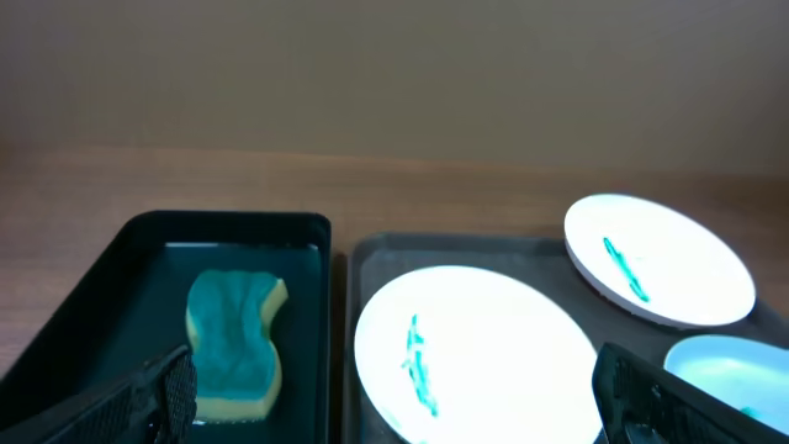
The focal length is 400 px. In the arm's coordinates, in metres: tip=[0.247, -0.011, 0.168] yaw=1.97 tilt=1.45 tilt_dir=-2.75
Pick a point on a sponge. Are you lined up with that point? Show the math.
Sponge: pixel (234, 339)
Going straight down, the gripper lands: below the image
Gap right in the image ~ -0.096 m
Gap up in the image ~ 0.122 m
Image right, in the arm's axes = (cos(yaw), sin(yaw)) = (cos(1.97), sin(1.97)) = (-0.389, 0.921)
Image up, in the arm's axes = (-sin(yaw), cos(yaw)) = (-0.921, -0.389)
Move = gap right * image right + gap up * image up = -0.096 * (-0.389, 0.921) + 0.122 * (-0.921, -0.389) = (-0.075, -0.136) m
Target = tip + move = (0.247, -0.011) + (-0.075, -0.136) = (0.172, -0.147) m
Distance to move = sqrt((-0.075)**2 + (-0.136)**2) = 0.155 m
Lined up (within 0.02 m)? 0.155 >= 0.02, so no
